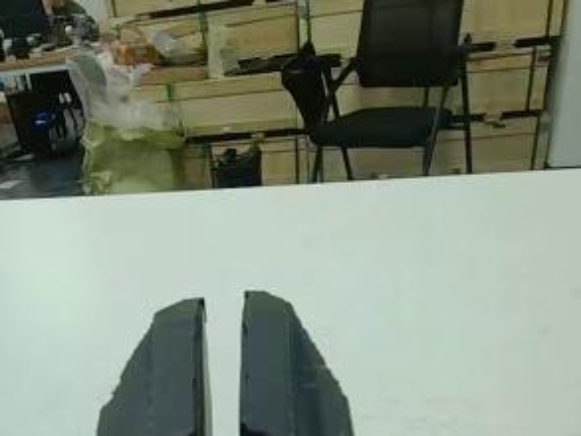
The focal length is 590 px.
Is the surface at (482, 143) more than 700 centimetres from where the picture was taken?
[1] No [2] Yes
1
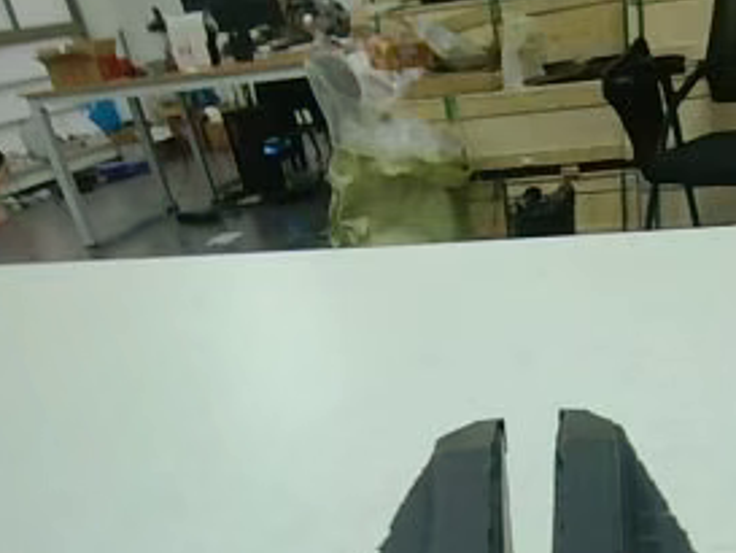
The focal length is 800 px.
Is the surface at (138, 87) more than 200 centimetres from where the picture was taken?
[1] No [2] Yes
2
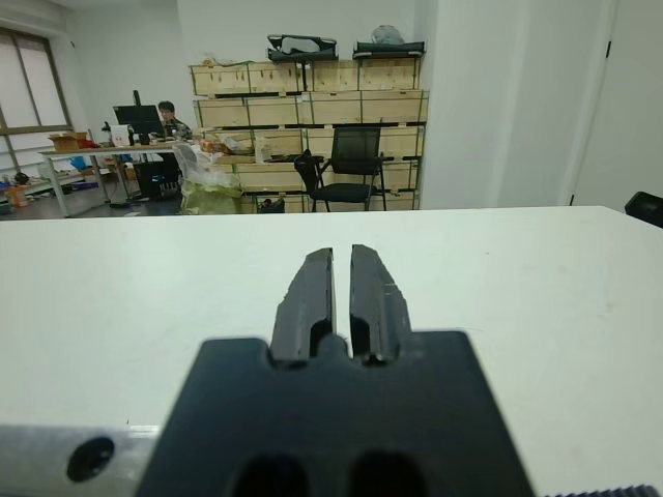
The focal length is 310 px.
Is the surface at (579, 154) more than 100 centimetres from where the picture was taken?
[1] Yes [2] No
1
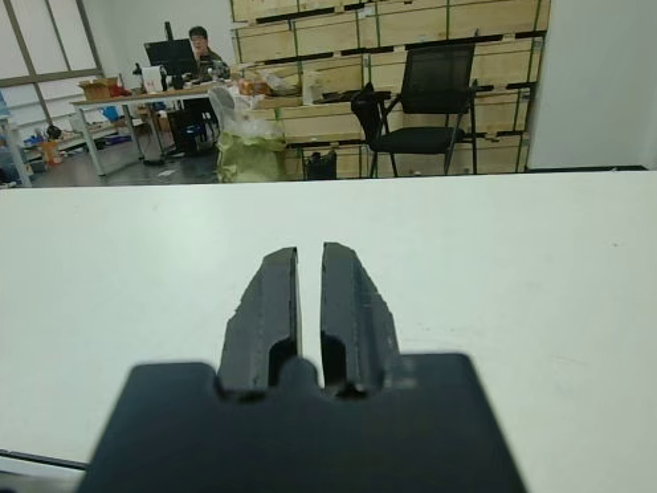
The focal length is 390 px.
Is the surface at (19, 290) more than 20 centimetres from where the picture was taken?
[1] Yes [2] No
1
